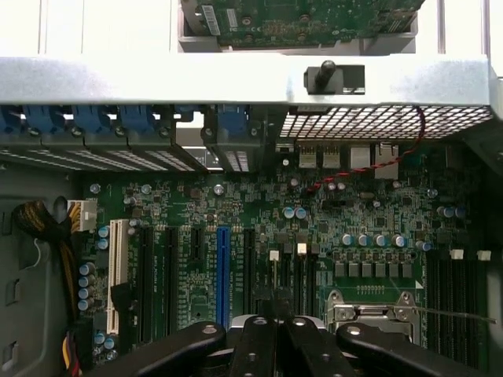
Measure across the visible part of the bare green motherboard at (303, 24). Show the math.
True size ≈ 14.9 cm
Edge pixels: (204, 24), (410, 24)
Size in the image = 410 − 204 = 206 px
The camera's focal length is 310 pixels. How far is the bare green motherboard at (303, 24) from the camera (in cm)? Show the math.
Distance from the camera = focal length × true size / size in the image = 310 × 14.9 / 206 = 22.4 cm
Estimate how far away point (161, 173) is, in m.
0.251
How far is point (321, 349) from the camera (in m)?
0.083
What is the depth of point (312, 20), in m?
0.217
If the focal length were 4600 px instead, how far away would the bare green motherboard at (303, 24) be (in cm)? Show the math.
Distance from the camera = focal length × true size / size in the image = 4600 × 14.9 / 206 = 332.7 cm
